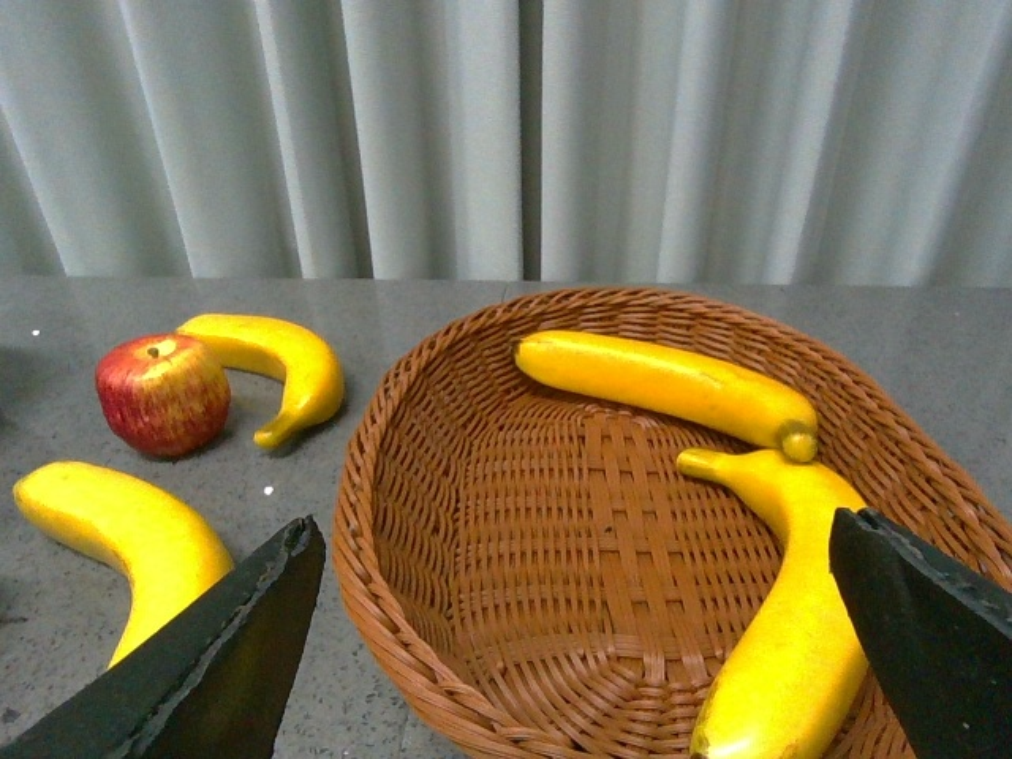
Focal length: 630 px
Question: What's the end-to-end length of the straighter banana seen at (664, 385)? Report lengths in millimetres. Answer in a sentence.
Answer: The length of the straighter banana seen at (664, 385) is about 176 millimetres.

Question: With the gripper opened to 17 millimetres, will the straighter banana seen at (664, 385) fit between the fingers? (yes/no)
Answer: No

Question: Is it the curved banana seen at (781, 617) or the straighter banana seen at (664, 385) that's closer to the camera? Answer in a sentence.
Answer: Measured from the camera, the closer of the curved banana seen at (781, 617) and the straighter banana seen at (664, 385) is the curved banana.

